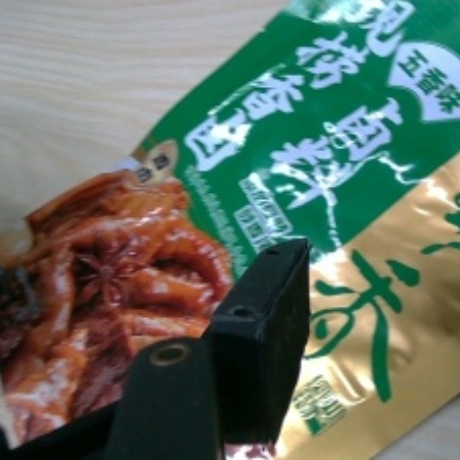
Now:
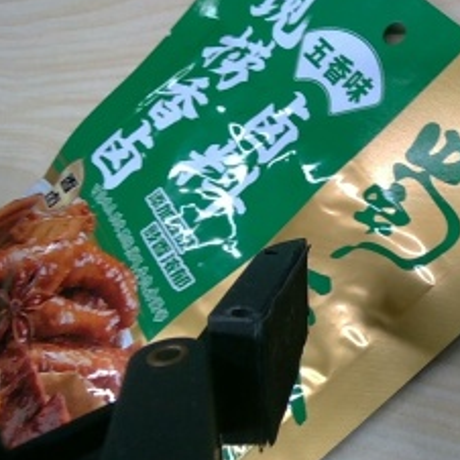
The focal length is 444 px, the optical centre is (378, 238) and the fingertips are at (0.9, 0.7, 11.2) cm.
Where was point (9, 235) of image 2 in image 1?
[98, 205]
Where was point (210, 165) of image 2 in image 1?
[303, 158]
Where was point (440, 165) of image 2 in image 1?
out of view
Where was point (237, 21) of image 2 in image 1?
[331, 25]
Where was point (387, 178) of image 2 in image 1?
out of view
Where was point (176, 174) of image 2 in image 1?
[269, 162]
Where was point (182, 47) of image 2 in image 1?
[275, 44]
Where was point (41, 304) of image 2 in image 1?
[134, 272]
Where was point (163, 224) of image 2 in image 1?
[258, 208]
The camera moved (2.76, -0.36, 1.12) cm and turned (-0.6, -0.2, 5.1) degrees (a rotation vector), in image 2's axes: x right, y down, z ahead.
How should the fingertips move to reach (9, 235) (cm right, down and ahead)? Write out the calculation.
Match in image 1: (98, 205)
Lens distortion: small
Without the rotation = (98, 205) rotated by (0.6, 0.2, -5.1) degrees = (98, 225)
Shift in x = 98 - 9 = 89 px
Pixels from centre = 98 - 378 = -280 px
Depth = (focal length * move right - pixels from centre * move ahead) / shift = (444 * 2.76 - (-280) * 1.12) / 89 = (1225.44 - (-313.6)) / 89 = 1539.04 / 89 = 17.3 cm
Right of the camera = (x - centre x) * depth / focal length = (9 - 378) * 17.3 / 444 = -14.4 cm
Down from the camera = (y - centre y) * depth / focal length = (235 - 238) * 17.3 / 444 = -0.1 cm
From the fingertips = (right, down, depth) - fingertips = (-14.4, -0.1, 17.3) - (0.9, 0.7, 11.2) = (-15.3, -0.8, 6.1) cm
Between the fingers? no
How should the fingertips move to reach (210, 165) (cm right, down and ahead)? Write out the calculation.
Match in image 1: (303, 158)
Lens distortion: small
Without the rotation = (303, 158) rotated by (0.6, 0.2, -5.1) degrees = (297, 160)
Shift in x = 297 - 210 = 87 px
Pixels from centre = 297 - 378 = -81 px
Depth = (focal length * move right - pixels from centre * move ahead) / shift = (444 * 2.76 - (-81) * 1.12) / 87 = (1225.44 - (-90.72)) / 87 = 1316.16 / 87 = 15.1 cm
Right of the camera = (x - centre x) * depth / focal length = (210 - 378) * 15.1 / 444 = -5.7 cm
Down from the camera = (y - centre y) * depth / focal length = (165 - 238) * 15.1 / 444 = -2.5 cm
From the fingertips = (right, down, depth) - fingertips = (-5.7, -2.5, 15.1) - (0.9, 0.7, 11.2) = (-6.6, -3.2, 3.9) cm
Between the fingers? no
